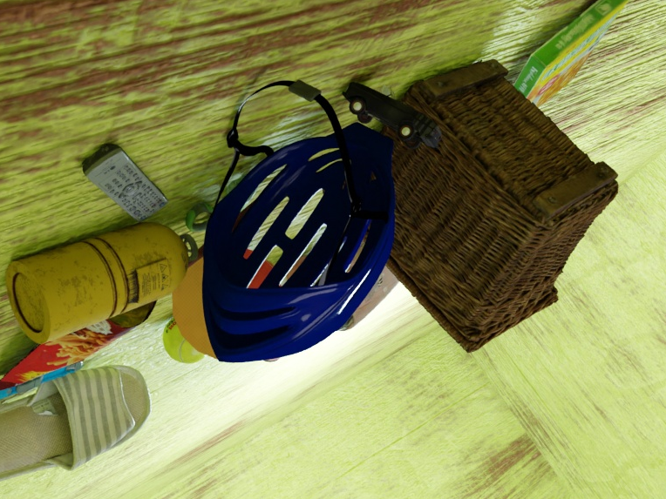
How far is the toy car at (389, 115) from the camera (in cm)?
70.1
